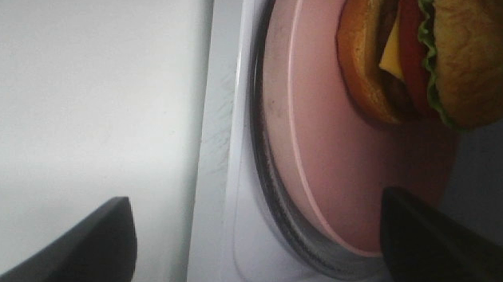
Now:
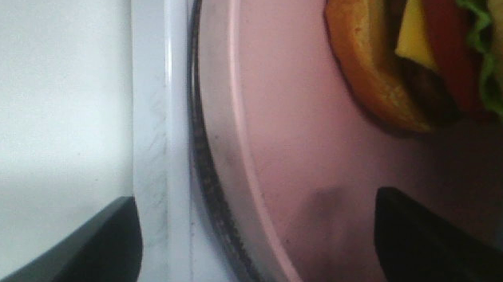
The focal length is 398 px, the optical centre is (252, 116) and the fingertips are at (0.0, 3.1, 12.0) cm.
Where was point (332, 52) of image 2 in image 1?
[338, 62]
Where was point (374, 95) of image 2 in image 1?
[363, 94]
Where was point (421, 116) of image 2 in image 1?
[392, 111]
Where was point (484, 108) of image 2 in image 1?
[429, 107]
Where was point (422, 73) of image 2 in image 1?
[394, 81]
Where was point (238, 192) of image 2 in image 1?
[282, 136]
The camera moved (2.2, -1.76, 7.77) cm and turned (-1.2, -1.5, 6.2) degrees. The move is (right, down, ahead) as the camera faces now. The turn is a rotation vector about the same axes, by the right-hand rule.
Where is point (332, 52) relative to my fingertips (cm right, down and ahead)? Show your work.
In image 1: (338, 62)
Lens distortion: small
With the camera's turn undone = (338, 62) rotated by (1.2, 1.5, -6.2) degrees = (342, 44)
Parallax in x = 342 - 332 = 10 px
Pixels from centre = 342 - 252 = 90 px
Depth = (focal length * move right - pixels from centre * move ahead) / parallax = (398 * 2.2 - 90 * 7.77) / 10 = (875.6 - 699.3) / 10 = 176.3 / 10 = 17.6 cm
Right of the camera = (x - centre x) * depth / focal length = (332 - 252) * 17.6 / 398 = 3.5 cm
Down from the camera = (y - centre y) * depth / focal length = (52 - 116) * 17.6 / 398 = -2.8 cm
Offset = (right, down, depth) - fingertips = (3.5, -2.8, 17.6) - (0.0, 3.1, 12.0) = (3.5, -5.9, 5.6) cm
If I closed now, would that point be between the fingertips? no
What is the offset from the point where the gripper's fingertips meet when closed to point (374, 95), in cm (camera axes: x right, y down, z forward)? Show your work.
In image 1: (363, 94)
Lens distortion: small
With the camera's turn undone = (363, 94) rotated by (1.2, 1.5, -6.2) degrees = (371, 73)
Parallax in y = 73 - 95 = -22 px
Pixels from centre = 73 - 116 = -43 px
Depth = (focal length * move down - pixels from centre * move ahead) / parallax = (398 * (-1.76) - (-43) * 7.77) / (-22) = (-700.48 - (-334.11)) / (-22) = -366.37 / (-22) = 16.7 cm
Right of the camera = (x - centre x) * depth / focal length = (374 - 252) * 16.7 / 398 = 5.1 cm
Down from the camera = (y - centre y) * depth / focal length = (95 - 116) * 16.7 / 398 = -0.9 cm
Offset = (right, down, depth) - fingertips = (5.1, -0.9, 16.7) - (0.0, 3.1, 12.0) = (5.1, -4.0, 4.7) cm
If I closed now, would that point be between the fingertips? no
